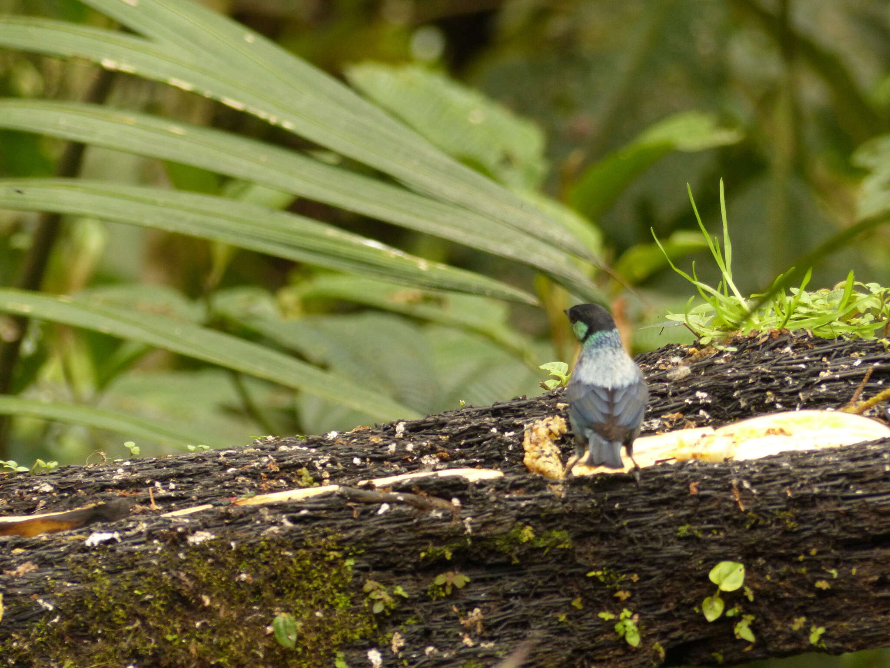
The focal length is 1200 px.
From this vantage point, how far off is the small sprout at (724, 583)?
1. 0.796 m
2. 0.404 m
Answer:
1.
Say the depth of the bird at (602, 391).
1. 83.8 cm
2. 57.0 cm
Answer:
1.
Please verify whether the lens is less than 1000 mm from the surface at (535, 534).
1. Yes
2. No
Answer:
1.
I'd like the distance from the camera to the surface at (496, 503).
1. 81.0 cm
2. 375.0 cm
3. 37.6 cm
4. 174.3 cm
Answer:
1.
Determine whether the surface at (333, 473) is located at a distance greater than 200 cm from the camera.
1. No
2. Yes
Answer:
1.
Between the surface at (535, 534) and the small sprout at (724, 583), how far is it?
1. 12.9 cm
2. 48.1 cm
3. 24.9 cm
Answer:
1.
